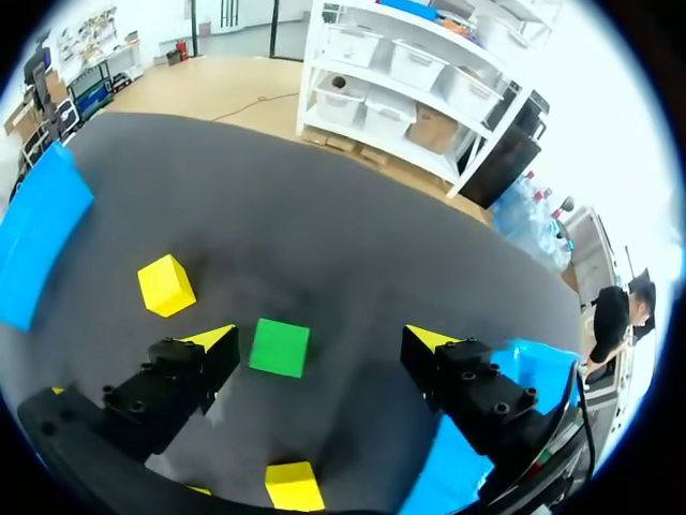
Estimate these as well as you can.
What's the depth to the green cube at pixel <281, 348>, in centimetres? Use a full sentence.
The camera sees the green cube at pixel <281, 348> at a depth of 11.6 cm.
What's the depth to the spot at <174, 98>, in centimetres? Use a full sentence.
The camera sees the spot at <174, 98> at a depth of 152.9 cm.
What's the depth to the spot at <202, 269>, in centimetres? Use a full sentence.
The camera sees the spot at <202, 269> at a depth of 15.6 cm.
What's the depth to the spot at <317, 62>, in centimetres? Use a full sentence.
The camera sees the spot at <317, 62> at a depth of 91.1 cm.
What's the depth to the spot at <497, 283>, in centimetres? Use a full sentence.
The camera sees the spot at <497, 283> at a depth of 20.3 cm.
